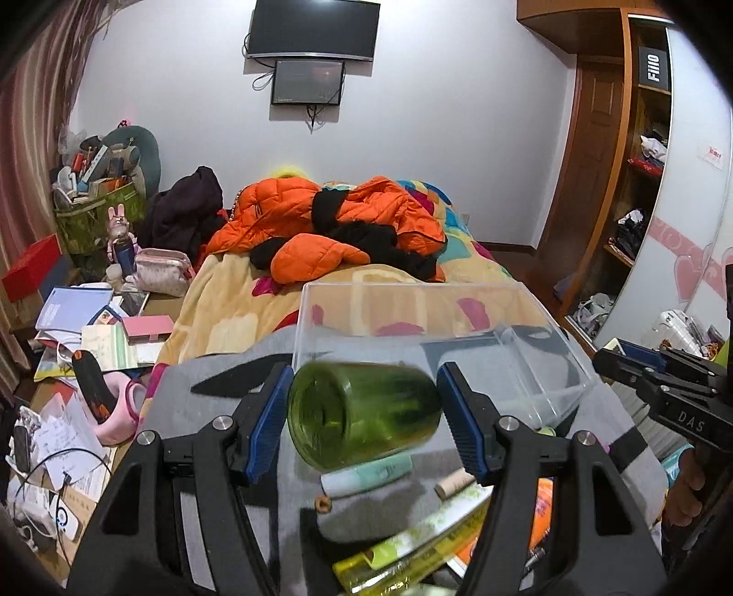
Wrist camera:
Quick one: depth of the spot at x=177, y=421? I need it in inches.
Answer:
8.1 in
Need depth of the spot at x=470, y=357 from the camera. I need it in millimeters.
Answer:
311 mm
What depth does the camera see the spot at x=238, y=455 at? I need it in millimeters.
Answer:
61 mm
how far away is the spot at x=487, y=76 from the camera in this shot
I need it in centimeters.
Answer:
138.0 cm
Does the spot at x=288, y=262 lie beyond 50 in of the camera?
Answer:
nope
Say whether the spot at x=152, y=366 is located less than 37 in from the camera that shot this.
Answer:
yep
